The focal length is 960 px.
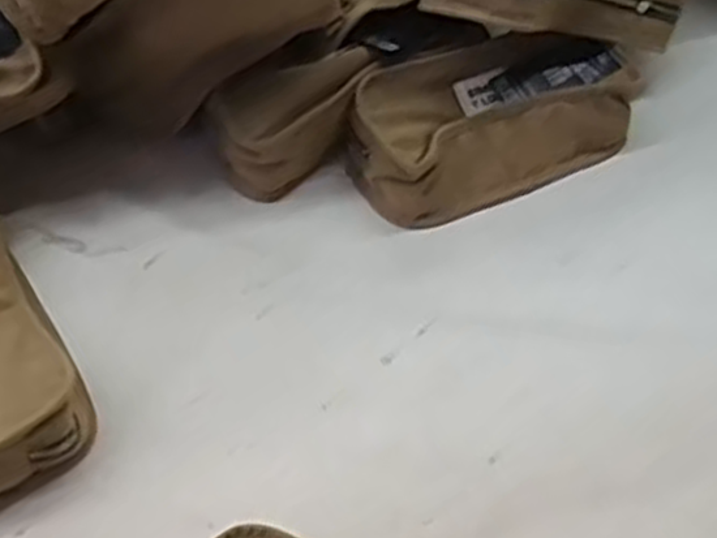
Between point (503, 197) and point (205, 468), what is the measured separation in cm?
25.0

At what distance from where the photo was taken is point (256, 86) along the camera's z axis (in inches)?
22.65

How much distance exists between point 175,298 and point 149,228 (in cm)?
5.3

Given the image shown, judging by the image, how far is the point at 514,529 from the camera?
47.1 cm

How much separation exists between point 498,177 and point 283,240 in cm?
14.1

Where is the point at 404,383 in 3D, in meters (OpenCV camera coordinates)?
(0.025, 0.061, 0.516)

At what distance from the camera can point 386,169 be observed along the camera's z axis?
56.6 cm

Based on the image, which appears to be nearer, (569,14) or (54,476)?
(54,476)

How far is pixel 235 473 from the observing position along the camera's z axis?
482 mm

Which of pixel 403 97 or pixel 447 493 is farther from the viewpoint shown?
pixel 403 97

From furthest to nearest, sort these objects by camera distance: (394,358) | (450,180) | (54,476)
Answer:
1. (450,180)
2. (394,358)
3. (54,476)

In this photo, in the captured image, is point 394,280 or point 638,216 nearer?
point 394,280

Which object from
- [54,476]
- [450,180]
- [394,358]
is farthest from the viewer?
[450,180]

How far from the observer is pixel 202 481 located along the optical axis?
47.8cm

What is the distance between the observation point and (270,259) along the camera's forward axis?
55.6 centimetres

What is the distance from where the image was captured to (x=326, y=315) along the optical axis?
53.6cm

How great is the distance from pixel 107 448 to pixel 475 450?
184 millimetres

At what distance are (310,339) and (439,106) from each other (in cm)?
17.8

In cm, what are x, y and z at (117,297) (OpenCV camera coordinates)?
(-13.4, 1.6, 53.4)

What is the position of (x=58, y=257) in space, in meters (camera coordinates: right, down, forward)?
(-0.171, -0.007, 0.544)

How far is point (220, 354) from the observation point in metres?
0.52

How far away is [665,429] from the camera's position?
51.8 cm

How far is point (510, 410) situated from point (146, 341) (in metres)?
0.20
